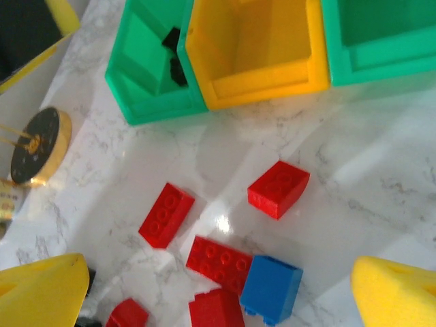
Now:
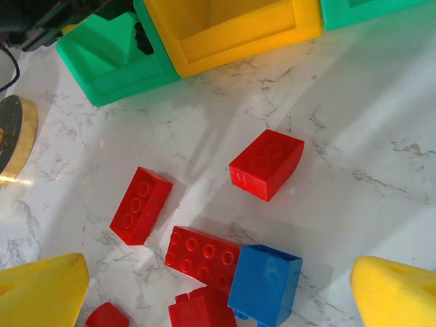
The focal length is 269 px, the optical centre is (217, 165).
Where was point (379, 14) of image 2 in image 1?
[374, 79]
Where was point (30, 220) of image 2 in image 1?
[59, 220]
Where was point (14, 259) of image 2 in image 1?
[42, 254]
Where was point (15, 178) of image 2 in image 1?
[46, 182]
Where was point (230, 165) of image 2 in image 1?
[249, 188]
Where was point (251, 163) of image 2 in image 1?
[266, 187]
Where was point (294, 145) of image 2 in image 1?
[302, 176]
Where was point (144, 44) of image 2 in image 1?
[177, 77]
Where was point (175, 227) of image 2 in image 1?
[196, 236]
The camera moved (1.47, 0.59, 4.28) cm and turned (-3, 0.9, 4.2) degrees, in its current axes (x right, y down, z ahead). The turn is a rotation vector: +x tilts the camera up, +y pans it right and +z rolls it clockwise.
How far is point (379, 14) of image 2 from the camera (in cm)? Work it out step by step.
Same point in image 1: (374, 79)
Lens distortion: small
Without the rotation = (374, 79) rotated by (3, -0.9, -4.2) degrees = (364, 53)
Shift in y = 53 − 14 = 39 px
Pixels from centre = 53 − 165 = -112 px
Depth = (focal length × move down − pixels from centre × move ahead) ÷ shift = (269 × 0.59 − (-112) × 4.28) ÷ 39 = (158.71 − (-479.36)) ÷ 39 = 638.07 ÷ 39 = 16.4 cm
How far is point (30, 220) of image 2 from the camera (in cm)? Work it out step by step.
Same point in image 1: (59, 220)
Lens distortion: small
Without the rotation = (59, 220) rotated by (3, -0.9, -4.2) degrees = (59, 217)
Shift in x = 59 − 30 = 29 px
Pixels from centre = 59 − 217 = -158 px
Depth = (focal length × move right − pixels from centre × move ahead) ÷ shift = (269 × 1.47 − (-158) × 4.28) ÷ 29 = (395.43 − (-676.24)) ÷ 29 = 1071.67 ÷ 29 = 37.0 cm
